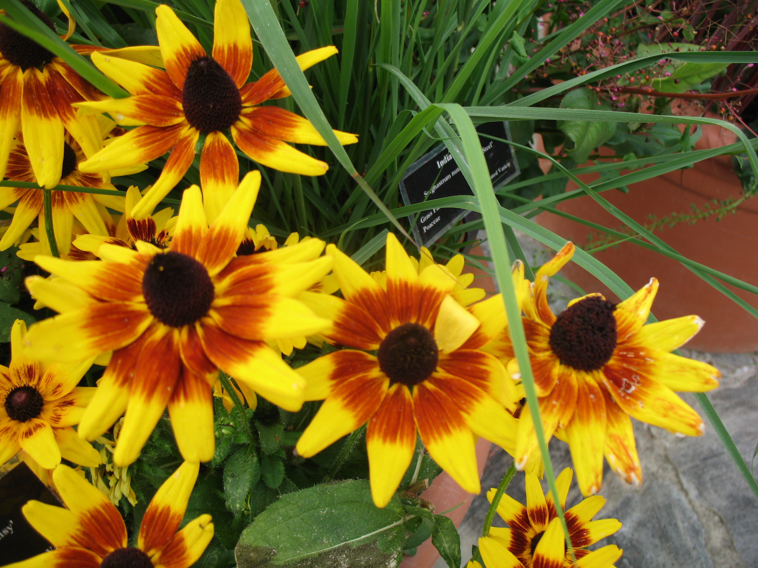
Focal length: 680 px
The distance from the camera to the dark brown flower center at (210, 96) is 30 cm.
The distance from the camera to the green leaf at (680, 68) is 49 cm.
The distance from the camera to the plastic plant tag at (452, 181) is 46 cm.
The distance from the camera to the black-eyed susan flower at (180, 323) is 25 cm.
The distance from the camera to the long green grass blade at (505, 282) is 23 cm.
The distance from the camera to the surface at (27, 485) is 35 cm.
Measured from the camera, the surface at (172, 68) is 31 cm away.
